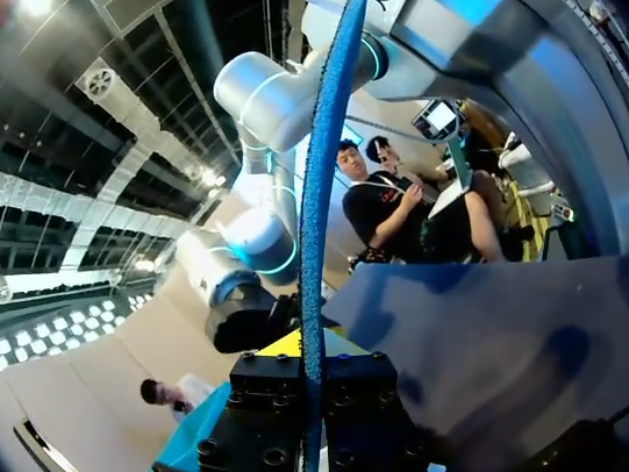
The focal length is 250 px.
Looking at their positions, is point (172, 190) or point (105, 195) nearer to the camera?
point (105, 195)

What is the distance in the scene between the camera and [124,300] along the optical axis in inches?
204.68

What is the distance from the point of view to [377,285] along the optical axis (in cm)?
71.3

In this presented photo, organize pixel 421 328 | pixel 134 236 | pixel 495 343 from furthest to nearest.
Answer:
pixel 134 236, pixel 421 328, pixel 495 343

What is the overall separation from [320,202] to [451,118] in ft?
7.99

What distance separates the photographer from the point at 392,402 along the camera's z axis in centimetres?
6.3

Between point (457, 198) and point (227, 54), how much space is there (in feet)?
17.14

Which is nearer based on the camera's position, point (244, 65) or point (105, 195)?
point (244, 65)

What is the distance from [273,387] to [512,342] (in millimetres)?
282

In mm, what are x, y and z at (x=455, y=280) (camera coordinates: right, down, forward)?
(259, 82, 395)

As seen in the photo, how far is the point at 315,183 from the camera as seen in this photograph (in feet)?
0.23

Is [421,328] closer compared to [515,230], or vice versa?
[421,328]

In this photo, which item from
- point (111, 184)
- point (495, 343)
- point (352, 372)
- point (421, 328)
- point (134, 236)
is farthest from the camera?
point (134, 236)

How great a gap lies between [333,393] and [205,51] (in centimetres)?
535.2

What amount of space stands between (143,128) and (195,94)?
138.3cm

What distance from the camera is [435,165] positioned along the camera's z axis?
2274 mm

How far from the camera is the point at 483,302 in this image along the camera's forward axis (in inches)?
11.48

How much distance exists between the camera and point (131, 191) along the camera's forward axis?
14.212 feet

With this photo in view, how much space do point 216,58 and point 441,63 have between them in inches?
207.43

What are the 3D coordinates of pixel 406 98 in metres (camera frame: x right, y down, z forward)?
(0.202, -0.303, 0.453)

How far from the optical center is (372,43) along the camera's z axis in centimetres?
35.8

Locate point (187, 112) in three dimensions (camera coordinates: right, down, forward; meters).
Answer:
(-2.762, -2.700, 4.355)

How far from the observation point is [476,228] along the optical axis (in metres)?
0.92
